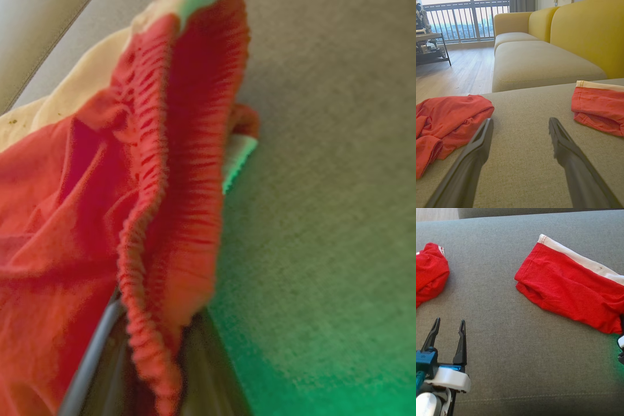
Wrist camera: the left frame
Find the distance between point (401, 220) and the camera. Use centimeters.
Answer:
roughly 7.1 centimeters
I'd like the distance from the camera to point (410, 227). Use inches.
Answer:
roughly 2.7 inches
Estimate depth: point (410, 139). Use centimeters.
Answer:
roughly 7.4 centimeters
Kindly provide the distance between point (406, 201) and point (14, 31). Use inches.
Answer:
roughly 25.4 inches
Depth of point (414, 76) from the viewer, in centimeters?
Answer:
roughly 7.8 centimeters
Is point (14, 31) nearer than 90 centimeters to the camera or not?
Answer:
yes
